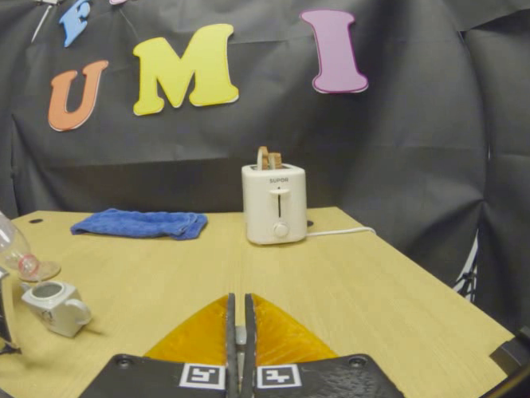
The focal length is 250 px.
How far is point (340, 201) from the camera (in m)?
0.734
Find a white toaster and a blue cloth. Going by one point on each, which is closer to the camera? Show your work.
White toaster: pixel (274, 187), depth ≈ 49.0 cm
Blue cloth: pixel (115, 222), depth ≈ 62.5 cm
Depths: 49.0 < 62.5
Closer to the camera: white toaster
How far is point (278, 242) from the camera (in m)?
0.508
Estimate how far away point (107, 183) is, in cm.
81.4
